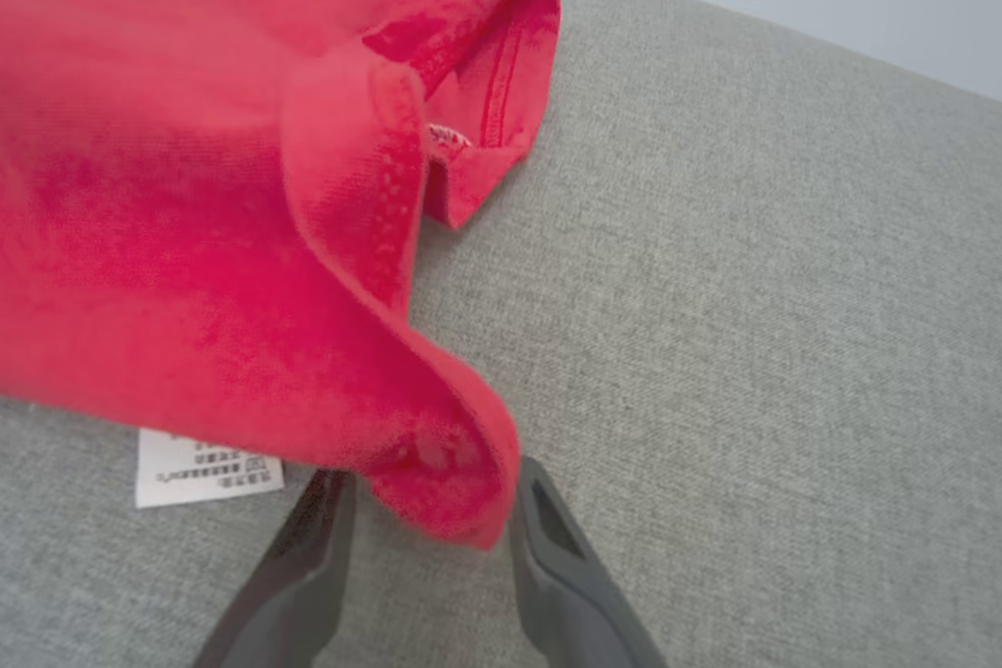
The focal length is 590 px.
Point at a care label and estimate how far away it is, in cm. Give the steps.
Pixel: (208, 467)
Endpoints: (136, 469), (282, 469)
Size in the image = 282 − 136 = 146 px
Physical size ≈ 2.6 cm
Distance from the camera = focal length × physical size ÷ size in the image = 590 × 2.6 ÷ 146 = 10.5 cm
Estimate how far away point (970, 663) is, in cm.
10.7
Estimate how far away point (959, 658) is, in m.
0.107
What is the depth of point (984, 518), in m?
0.122
